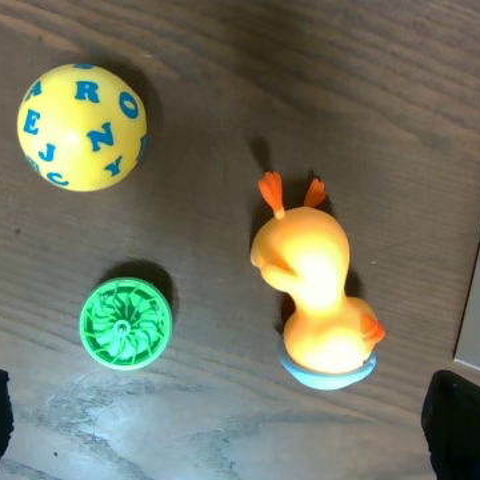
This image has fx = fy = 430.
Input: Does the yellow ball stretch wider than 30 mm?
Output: Yep.
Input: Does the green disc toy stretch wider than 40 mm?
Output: Yep.
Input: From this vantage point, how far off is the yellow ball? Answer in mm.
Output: 202
